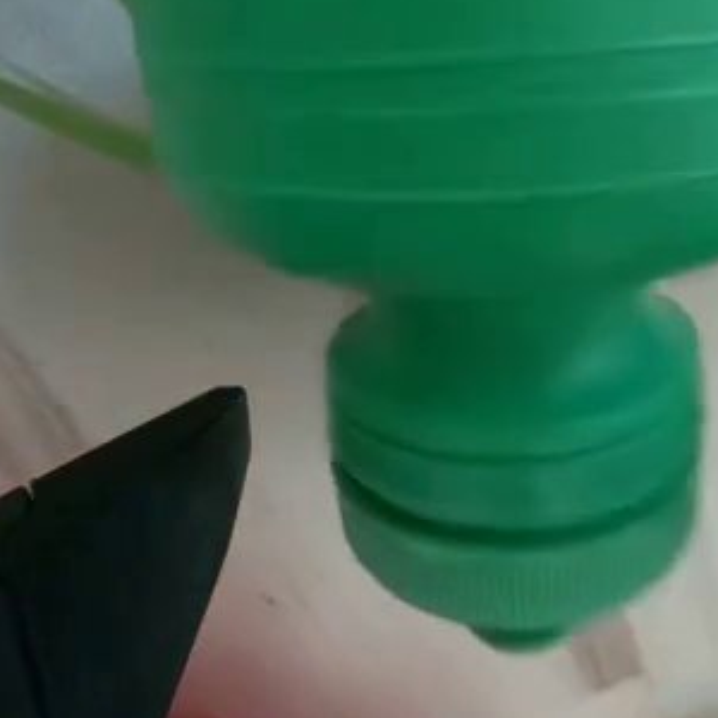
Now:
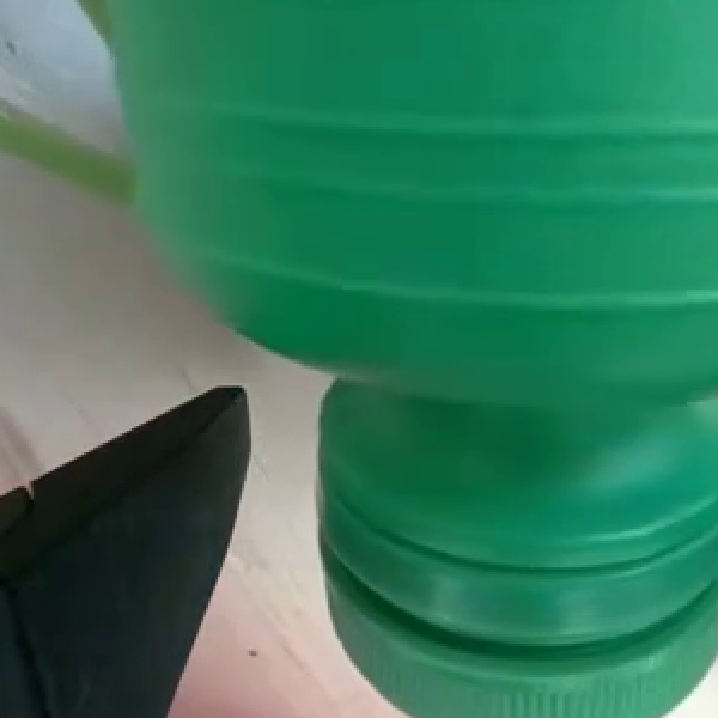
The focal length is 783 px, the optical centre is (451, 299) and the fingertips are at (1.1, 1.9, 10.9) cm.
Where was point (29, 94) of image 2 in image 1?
[64, 75]
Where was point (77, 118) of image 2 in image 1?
[107, 95]
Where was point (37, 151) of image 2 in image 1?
[70, 127]
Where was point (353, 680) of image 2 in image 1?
[361, 626]
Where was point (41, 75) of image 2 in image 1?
[75, 58]
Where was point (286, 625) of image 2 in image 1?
[299, 574]
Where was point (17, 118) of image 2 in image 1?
[54, 95]
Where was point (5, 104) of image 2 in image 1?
[43, 83]
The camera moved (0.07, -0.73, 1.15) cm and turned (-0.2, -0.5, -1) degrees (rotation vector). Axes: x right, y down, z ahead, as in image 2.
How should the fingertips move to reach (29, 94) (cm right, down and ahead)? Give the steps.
Same point in image 1: (64, 75)
Lens distortion: small
With the camera's turn undone = (64, 75) rotated by (0.2, 0.5, 1) degrees = (76, 66)
Parallax in x = 76 - 29 = 47 px
Pixels from centre = 76 - 451 = -375 px
Depth = (focal length × move right - pixels from centre × move ahead) / parallax = (783 × 0.07 - (-375) × 1.15) / 47 = (54.81 - (-431.25)) / 47 = 486.06 / 47 = 10.3 cm
Right of the camera = (x - centre x) × depth / focal length = (29 - 451) × 10.3 / 783 = -5.6 cm
Down from the camera = (y - centre y) × depth / focal length = (94 - 299) × 10.3 / 783 = -2.7 cm
From the fingertips = (right, down, depth) - fingertips = (-5.6, -2.7, 10.3) - (1.1, 1.9, 10.9) = (-6.7, -4.6, -0.6) cm
Between the fingers? no
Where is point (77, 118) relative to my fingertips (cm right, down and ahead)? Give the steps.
Same point in image 1: (107, 95)
Lens distortion: small
With the camera's turn undone = (107, 95) rotated by (0.2, 0.5, 1) degrees = (118, 87)
Parallax in x = 118 - 77 = 41 px
Pixels from centre = 118 - 451 = -333 px
Depth = (focal length × move right - pixels from centre × move ahead) / parallax = (783 × 0.07 - (-333) × 1.15) / 41 = (54.81 - (-382.95)) / 41 = 437.76 / 41 = 10.7 cm
Right of the camera = (x - centre x) × depth / focal length = (77 - 451) × 10.7 / 783 = -5.1 cm
Down from the camera = (y - centre y) × depth / focal length = (118 - 299) × 10.7 / 783 = -2.5 cm
From the fingertips = (right, down, depth) - fingertips = (-5.1, -2.5, 10.7) - (1.1, 1.9, 10.9) = (-6.2, -4.4, -0.2) cm
Between the fingers? no
